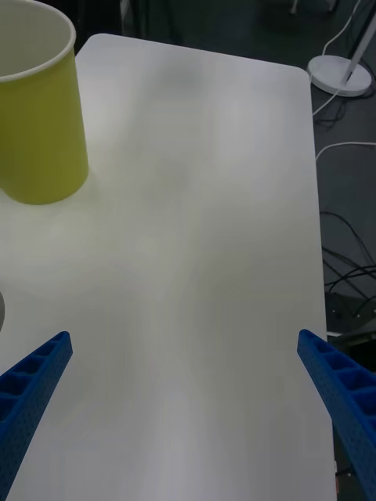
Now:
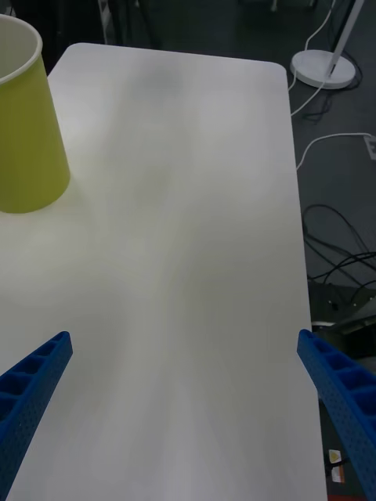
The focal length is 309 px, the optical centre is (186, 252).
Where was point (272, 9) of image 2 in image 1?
[292, 11]
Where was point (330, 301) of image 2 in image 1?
[334, 311]
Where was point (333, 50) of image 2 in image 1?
[350, 57]
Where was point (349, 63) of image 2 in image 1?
[366, 71]
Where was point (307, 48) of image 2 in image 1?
[324, 53]
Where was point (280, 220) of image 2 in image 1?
[298, 229]
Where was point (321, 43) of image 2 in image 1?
[339, 49]
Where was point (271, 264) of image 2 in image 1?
[288, 274]
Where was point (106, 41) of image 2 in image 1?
[123, 32]
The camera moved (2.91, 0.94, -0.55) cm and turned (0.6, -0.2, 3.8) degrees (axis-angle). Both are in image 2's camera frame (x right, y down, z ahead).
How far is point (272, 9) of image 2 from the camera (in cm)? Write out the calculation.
In image 1: (292, 11)
Lens distortion: small
Without the rotation = (292, 11) rotated by (-0.6, 0.2, -3.8) degrees = (276, 9)
Parallax in x = 276 - 272 = 4 px, too small to triangulate
Estimated depth ≈ 276.6 cm
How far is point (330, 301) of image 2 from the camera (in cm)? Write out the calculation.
In image 1: (334, 311)
Lens distortion: small
Without the rotation = (334, 311) rotated by (-0.6, 0.2, -3.8) degrees = (339, 304)
Parallax in x = 339 - 330 = 9 px, too small to triangulate
Estimated depth ≈ 104.2 cm
